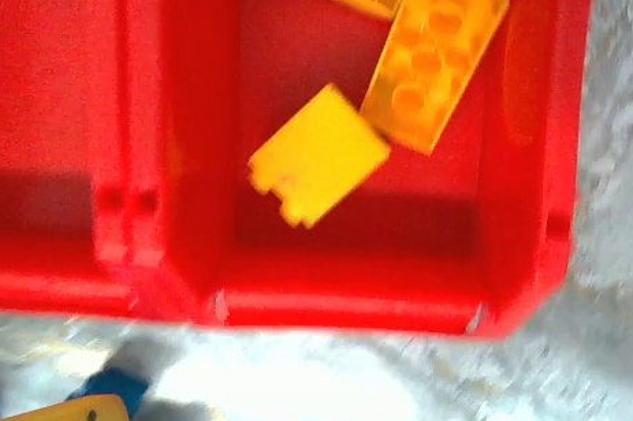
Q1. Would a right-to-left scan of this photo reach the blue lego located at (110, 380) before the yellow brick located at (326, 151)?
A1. no

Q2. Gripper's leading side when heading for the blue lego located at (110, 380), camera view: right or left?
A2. left

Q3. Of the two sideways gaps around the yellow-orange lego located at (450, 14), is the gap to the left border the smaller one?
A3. no

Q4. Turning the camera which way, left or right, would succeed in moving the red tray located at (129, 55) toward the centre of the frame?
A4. left

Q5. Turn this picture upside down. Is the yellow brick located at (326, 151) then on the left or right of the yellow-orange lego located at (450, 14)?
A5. right

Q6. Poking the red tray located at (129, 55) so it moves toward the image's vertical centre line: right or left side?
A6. left

